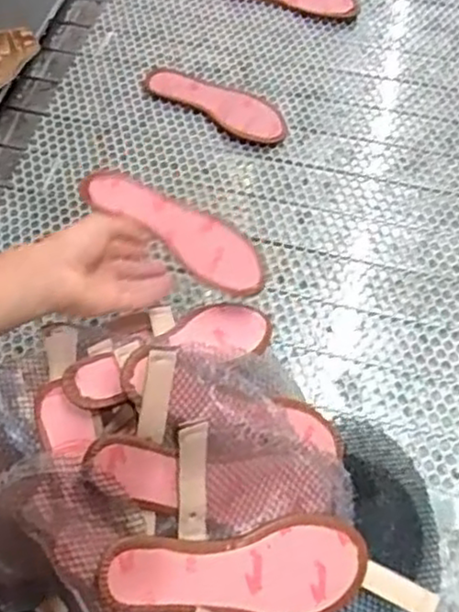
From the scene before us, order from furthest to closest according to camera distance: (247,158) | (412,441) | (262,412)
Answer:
(247,158), (412,441), (262,412)

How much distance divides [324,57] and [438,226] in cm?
32.9

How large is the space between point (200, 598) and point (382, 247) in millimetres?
479

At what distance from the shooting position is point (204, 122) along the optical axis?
38.04 inches

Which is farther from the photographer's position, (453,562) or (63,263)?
(453,562)

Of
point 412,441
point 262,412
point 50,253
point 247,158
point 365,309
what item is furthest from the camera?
point 247,158

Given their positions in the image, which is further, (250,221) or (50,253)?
(250,221)

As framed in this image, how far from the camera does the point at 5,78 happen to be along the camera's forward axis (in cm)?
91.0

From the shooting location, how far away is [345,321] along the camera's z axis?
0.845 meters

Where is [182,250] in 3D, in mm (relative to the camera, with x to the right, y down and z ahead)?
(-51, -62, 747)

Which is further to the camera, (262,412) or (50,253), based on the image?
(262,412)

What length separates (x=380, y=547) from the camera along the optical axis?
68.0 centimetres

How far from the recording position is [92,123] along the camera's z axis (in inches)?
38.47

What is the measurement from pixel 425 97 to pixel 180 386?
0.626 meters

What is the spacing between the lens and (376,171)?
93.9 centimetres

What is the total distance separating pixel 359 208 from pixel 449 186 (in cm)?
12.4

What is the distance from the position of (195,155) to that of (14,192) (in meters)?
0.252

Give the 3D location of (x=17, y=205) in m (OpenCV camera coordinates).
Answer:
(-0.284, -0.135, 0.915)

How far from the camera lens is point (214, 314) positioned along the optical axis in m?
0.735

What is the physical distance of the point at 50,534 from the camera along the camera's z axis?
588 millimetres

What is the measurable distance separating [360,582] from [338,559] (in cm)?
3.0

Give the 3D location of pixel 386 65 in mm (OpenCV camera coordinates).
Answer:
(236, -364, 1030)

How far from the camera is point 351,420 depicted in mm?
782
